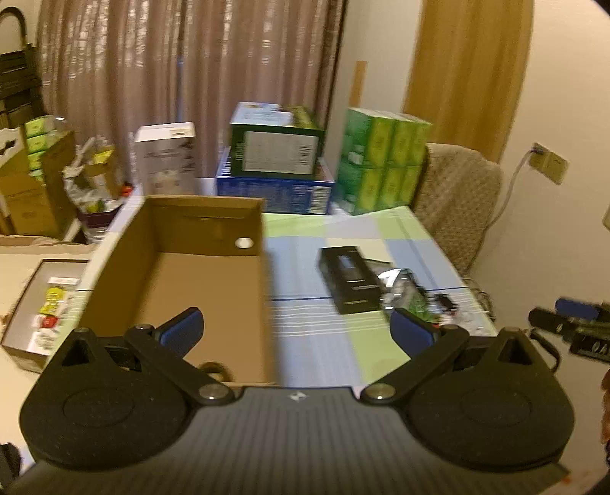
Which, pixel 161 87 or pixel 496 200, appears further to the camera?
pixel 161 87

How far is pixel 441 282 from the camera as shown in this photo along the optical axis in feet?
1.821

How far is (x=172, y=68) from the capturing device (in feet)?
3.917

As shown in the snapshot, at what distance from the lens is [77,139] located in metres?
1.291

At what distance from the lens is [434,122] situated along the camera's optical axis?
0.777 m

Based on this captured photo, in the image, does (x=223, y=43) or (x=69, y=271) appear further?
(x=223, y=43)

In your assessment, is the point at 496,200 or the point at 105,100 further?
the point at 105,100

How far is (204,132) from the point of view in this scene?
4.890ft

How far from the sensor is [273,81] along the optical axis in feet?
4.493

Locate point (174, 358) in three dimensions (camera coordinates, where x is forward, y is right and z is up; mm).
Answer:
(75, -37, -36)

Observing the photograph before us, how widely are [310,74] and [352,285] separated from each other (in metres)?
1.288

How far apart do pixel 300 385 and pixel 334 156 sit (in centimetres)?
126.7

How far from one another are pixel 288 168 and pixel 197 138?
1127mm

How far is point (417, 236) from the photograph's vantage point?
0.693 metres

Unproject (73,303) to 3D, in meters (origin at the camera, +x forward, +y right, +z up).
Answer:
(0.375, -0.392, -0.110)

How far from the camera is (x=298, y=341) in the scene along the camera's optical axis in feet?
1.348

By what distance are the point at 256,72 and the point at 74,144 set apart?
40.73 inches
